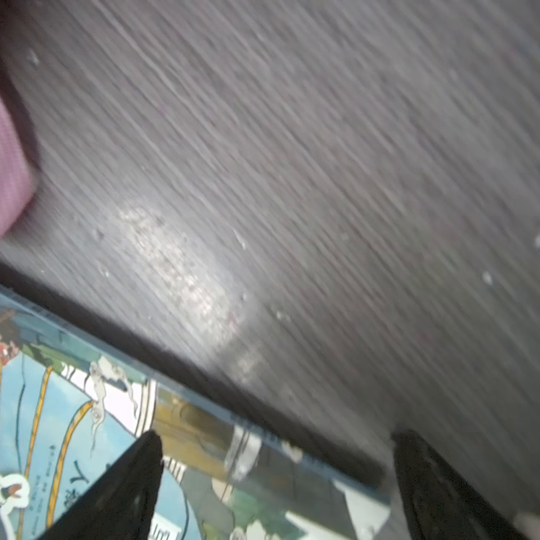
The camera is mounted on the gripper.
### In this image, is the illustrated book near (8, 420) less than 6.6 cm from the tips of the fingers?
nope

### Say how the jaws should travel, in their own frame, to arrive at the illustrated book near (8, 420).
12.9 cm left; 2.7 cm down; 2.9 cm forward

